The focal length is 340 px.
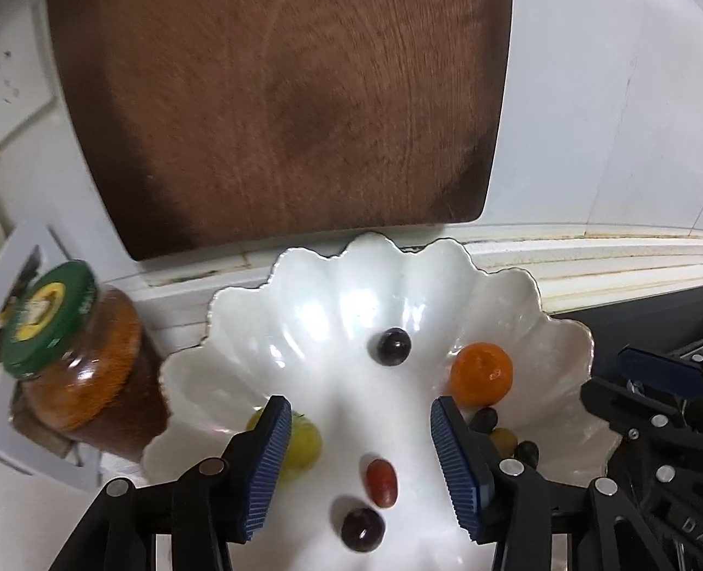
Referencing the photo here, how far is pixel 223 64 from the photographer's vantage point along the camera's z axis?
5.58 inches

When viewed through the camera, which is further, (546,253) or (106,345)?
(546,253)

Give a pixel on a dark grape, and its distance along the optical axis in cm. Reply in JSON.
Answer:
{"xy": [393, 347], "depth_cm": 23.9}

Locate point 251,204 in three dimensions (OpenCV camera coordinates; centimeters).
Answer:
(-6.5, -5.3, 20.7)

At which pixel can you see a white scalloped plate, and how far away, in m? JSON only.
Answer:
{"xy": [365, 286], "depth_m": 0.267}

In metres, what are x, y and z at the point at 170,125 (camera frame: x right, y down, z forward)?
(-0.105, -0.096, 0.160)

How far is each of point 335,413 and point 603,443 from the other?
184mm

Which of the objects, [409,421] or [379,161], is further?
[409,421]

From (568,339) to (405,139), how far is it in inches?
6.66

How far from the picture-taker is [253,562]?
150 mm

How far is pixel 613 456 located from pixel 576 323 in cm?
11.9

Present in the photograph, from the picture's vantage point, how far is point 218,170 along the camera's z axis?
186 millimetres

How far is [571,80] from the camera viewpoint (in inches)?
7.08

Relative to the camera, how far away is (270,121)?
0.171m

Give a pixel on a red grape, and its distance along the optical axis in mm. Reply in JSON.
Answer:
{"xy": [381, 482], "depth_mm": 176}

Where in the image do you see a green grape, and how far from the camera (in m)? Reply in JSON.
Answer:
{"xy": [305, 441], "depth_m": 0.180}

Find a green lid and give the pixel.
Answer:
[59, 322]

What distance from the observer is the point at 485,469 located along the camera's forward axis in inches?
2.79

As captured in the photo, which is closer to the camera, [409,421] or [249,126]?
[249,126]

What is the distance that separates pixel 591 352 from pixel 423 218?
14.8cm

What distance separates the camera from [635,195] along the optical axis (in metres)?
0.258

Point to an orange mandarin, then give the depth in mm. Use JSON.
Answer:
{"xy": [482, 374], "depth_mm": 203}

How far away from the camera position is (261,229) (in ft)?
0.725
